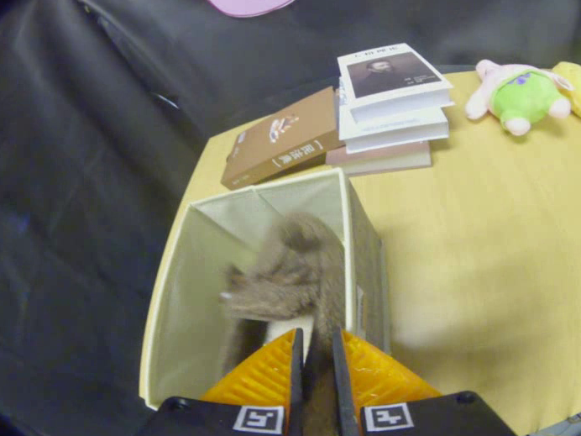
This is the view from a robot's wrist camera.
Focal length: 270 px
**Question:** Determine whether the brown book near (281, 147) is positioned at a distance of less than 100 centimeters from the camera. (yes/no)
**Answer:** Yes.

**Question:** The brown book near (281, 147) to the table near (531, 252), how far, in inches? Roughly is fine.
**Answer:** 18 inches.

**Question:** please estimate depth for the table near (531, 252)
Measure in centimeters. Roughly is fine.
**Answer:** 25 centimeters.

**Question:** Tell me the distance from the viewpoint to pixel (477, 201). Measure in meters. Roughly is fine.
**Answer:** 0.33 meters.

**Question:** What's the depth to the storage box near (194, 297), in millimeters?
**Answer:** 298 millimeters.

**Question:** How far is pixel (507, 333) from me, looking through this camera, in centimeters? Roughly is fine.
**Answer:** 22 centimeters.

